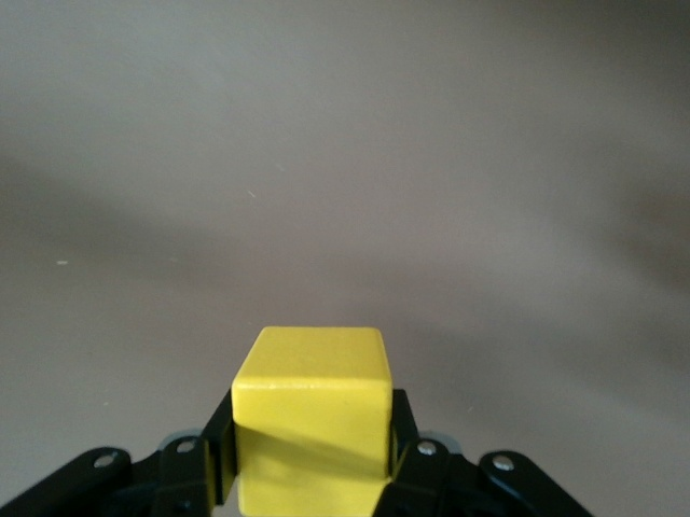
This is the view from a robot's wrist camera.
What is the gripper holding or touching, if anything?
It is holding a yellow block between its black fingers.
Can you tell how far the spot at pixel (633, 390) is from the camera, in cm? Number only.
40.1
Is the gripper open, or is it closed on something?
The gripper is closed on an object, with its fingers held apart by it.
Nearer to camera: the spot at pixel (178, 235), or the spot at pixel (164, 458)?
spot at pixel (164, 458)
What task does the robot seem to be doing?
picking up or moving an object
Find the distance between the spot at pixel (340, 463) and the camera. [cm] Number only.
13.3
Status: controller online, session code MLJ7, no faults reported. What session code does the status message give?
MLJ7
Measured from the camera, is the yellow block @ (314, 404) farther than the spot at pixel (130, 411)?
no
